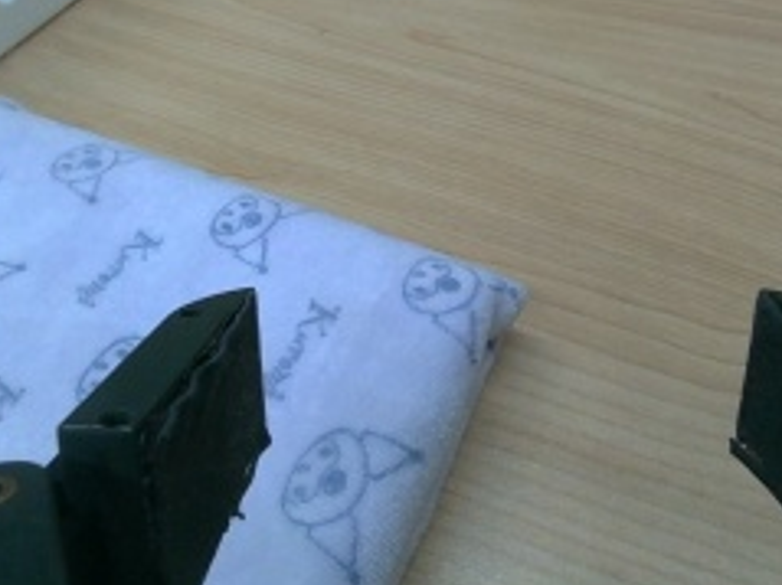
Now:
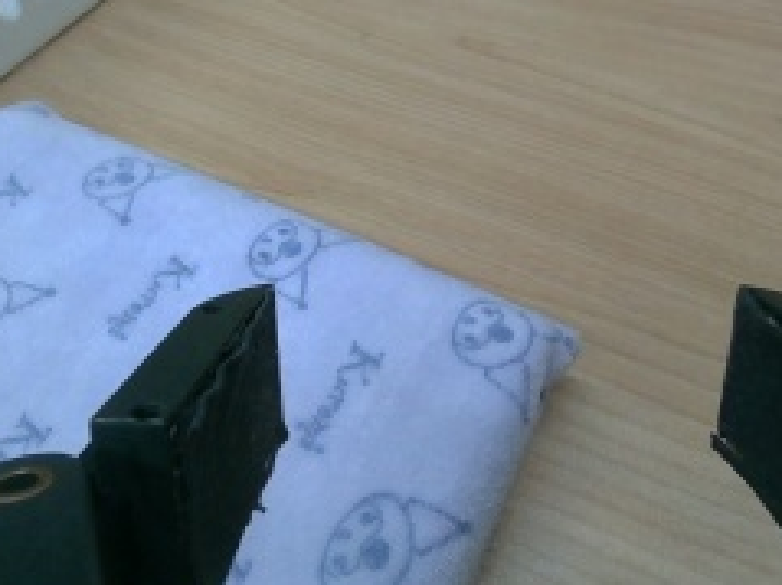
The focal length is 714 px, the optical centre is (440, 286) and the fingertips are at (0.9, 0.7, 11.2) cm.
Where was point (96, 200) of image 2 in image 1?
[64, 183]
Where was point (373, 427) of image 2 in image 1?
[330, 372]
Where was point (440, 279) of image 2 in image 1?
[392, 241]
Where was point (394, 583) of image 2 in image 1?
[350, 505]
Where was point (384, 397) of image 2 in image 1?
[340, 345]
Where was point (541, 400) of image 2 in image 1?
[489, 347]
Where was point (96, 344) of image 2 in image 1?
[66, 312]
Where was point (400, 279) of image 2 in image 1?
[355, 242]
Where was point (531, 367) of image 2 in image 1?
[477, 313]
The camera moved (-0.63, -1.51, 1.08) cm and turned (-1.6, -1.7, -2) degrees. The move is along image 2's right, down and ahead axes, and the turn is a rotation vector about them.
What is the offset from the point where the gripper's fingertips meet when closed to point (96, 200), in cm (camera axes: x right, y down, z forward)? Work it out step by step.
Same point in image 1: (64, 183)
Lens distortion: small
Corrected for the turn = (64, 183) rotated by (1.6, 1.7, 2) degrees = (93, 152)
Disparity in y = 152 − 200 = -48 px
Pixels from centre = 152 − 286 = -134 px
Depth = (focal length × move down − pixels from centre × move ahead) / disparity = (714 × (-1.51) − (-134) × 1.08) / (-48) = (-1078.14 − (-144.72)) / (-48) = -933.42 / (-48) = 19.4 cm
Right of the camera = (x − centre x) × depth / focal length = (96 − 440) × 19.4 / 714 = -9.3 cm
Down from the camera = (y − centre y) × depth / focal length = (200 − 286) × 19.4 / 714 = -2.3 cm
Offset = (right, down, depth) − fingertips = (-9.3, -2.3, 19.4) − (0.9, 0.7, 11.2) = (-10.2, -3.0, 8.2) cm
Between the fingers? no
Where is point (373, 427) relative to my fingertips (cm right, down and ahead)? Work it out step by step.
Same point in image 1: (330, 372)
Lens distortion: small
Corrected for the turn = (330, 372) rotated by (1.6, 1.7, 2) degrees = (349, 348)
Disparity in y = 348 − 427 = -79 px
Pixels from centre = 348 − 286 = 62 px
Depth = (focal length × move down − pixels from centre × move ahead) / disparity = (714 × (-1.51) − 62 × 1.08) / (-79) = (-1078.14 − 66.96) / (-79) = -1145.1 / (-79) = 14.5 cm
Right of the camera = (x − centre x) × depth / focal length = (373 − 440) × 14.5 / 714 = -1.4 cm
Down from the camera = (y − centre y) × depth / focal length = (427 − 286) × 14.5 / 714 = 2.9 cm
Offset = (right, down, depth) − fingertips = (-1.4, 2.9, 14.5) − (0.9, 0.7, 11.2) = (-2.3, 2.2, 3.3) cm
Between the fingers? no
